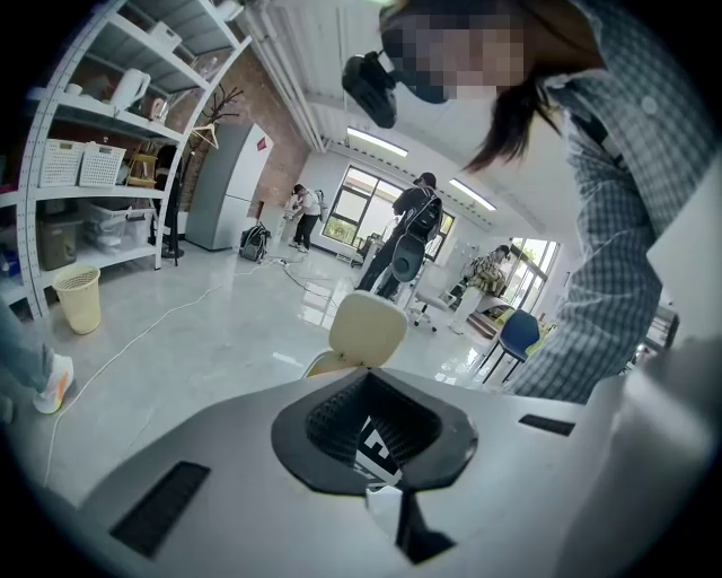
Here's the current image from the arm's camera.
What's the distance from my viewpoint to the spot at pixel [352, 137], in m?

3.16 m

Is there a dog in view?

No, there is no dog in view.

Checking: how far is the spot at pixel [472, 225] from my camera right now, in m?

4.44 m

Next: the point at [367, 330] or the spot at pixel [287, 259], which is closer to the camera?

the point at [367, 330]

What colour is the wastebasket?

Pale yellow.

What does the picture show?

A fisheye view of a bright room with several people, metal shelves, a fridge, chairs and a glossy pale floor.

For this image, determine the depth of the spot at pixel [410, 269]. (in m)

1.61 m

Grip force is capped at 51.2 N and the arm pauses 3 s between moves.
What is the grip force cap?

The grip force cap is 51.2 N.

